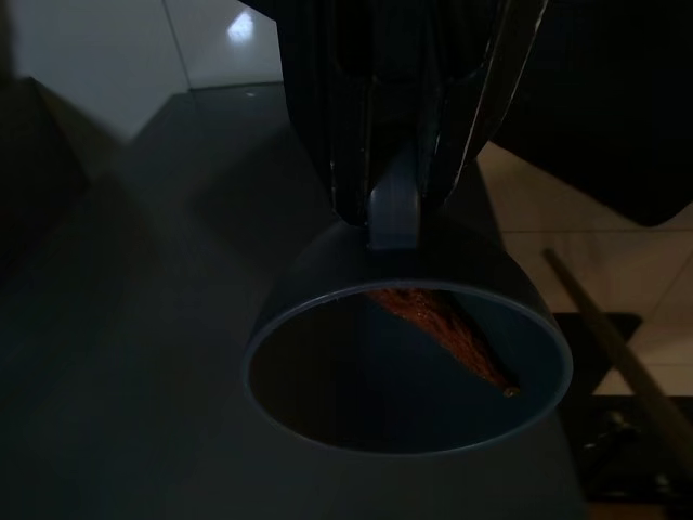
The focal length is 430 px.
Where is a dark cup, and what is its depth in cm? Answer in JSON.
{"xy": [340, 373], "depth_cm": 16.1}
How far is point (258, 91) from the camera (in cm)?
77.3
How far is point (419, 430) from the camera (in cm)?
15.2
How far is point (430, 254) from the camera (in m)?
0.086
